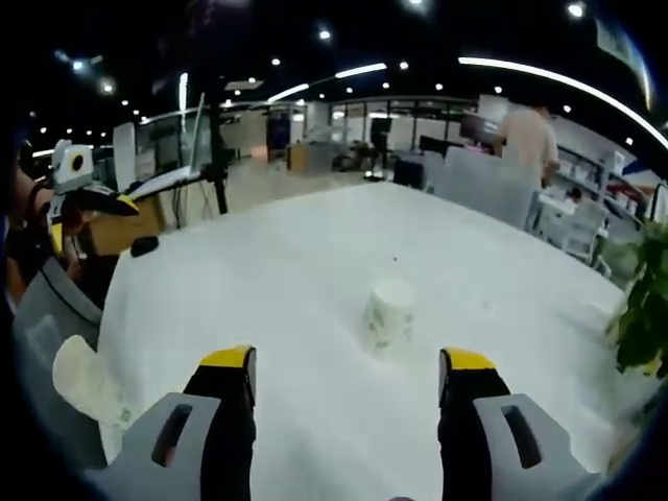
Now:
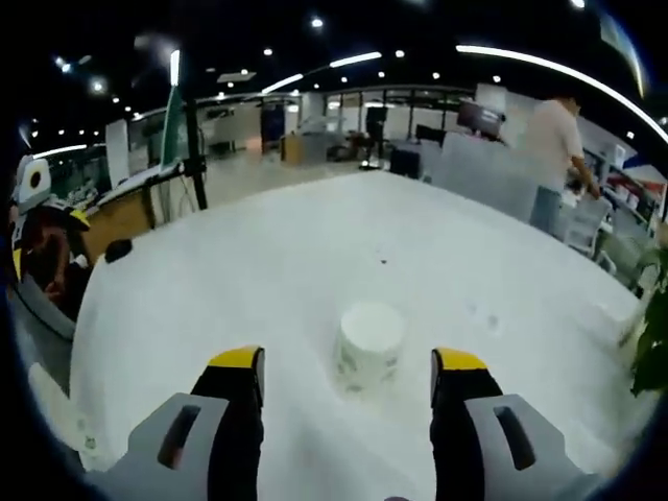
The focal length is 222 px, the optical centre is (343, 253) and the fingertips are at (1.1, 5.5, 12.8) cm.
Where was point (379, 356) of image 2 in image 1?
[400, 310]
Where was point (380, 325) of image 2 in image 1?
[399, 292]
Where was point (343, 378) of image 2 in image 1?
[373, 335]
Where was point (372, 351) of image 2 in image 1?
[395, 306]
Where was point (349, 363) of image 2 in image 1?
[378, 320]
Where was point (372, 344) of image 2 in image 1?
[395, 302]
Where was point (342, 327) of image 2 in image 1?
[374, 292]
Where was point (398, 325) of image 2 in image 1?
[411, 295]
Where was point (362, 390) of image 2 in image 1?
[387, 346]
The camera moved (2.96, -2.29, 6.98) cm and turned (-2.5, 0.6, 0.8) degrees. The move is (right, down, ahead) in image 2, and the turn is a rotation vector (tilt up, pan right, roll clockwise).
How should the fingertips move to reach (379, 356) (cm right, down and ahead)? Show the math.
In image 1: (400, 310)
Lens distortion: too large to triangulate
Estimated depth ≈ 13.5 cm
Right of the camera ≈ 2.4 cm
Down from the camera ≈ 6.8 cm
From the fingertips = (right, down, depth) − fingertips = (2.4, 6.8, 13.5) − (1.1, 5.5, 12.8) = (1.3, 1.3, 0.7) cm
Between the fingers? maybe
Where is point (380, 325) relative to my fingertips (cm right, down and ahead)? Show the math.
In image 1: (399, 292)
Lens distortion: small
With the camera's turn undone = (399, 292) rotated by (2.5, -0.6, -0.8) degrees = (397, 281)
Shift in y = 281 − 325 = -44 px
Pixels from centre = 281 − 253 = 28 px
Depth = (focal length × move down − pixels from centre × move ahead) / shift = (222 × (-2.29) − 28 × 6.98) / (-44) = (-508.38 − 195.44) / (-44) = -703.82 / (-44) = 16.0 cm
Right of the camera ≈ 2.8 cm
Down from the camera ≈ 5.5 cm
From the fingertips = (right, down, depth) − fingertips = (2.8, 5.5, 16.0) − (1.1, 5.5, 12.8) = (1.7, 0.0, 3.2) cm
Between the fingers? no
